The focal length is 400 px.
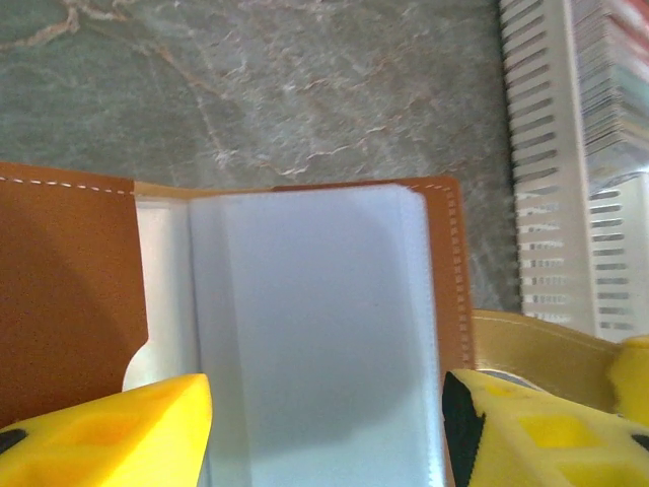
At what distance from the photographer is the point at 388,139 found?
0.571 ft

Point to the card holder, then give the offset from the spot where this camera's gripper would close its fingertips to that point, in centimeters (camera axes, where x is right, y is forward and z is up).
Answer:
[71,274], offset (-5.6, -0.7, 2.8)

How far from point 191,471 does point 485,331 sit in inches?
3.48

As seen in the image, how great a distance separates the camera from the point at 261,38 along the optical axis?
14.0 cm

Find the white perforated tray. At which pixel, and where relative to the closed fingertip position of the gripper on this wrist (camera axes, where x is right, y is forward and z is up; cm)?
(548, 152), offset (12.1, 11.8, 8.4)

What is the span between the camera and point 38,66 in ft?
0.33

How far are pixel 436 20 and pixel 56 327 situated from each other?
21.5cm

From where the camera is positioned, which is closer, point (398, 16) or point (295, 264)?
point (295, 264)

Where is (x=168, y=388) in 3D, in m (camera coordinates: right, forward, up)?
(-0.031, 0.082, -0.030)

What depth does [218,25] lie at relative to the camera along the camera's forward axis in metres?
0.13

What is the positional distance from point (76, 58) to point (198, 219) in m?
0.05

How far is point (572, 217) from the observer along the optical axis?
19.8cm

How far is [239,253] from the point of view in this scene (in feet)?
0.36

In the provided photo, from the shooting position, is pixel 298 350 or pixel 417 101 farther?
pixel 417 101

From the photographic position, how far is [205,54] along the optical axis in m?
0.13

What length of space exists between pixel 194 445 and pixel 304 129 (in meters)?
0.11

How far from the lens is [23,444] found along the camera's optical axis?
0.06 metres

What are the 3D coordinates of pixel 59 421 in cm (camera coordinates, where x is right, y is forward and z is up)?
(-4.6, 7.0, -3.1)

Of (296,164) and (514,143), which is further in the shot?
(514,143)
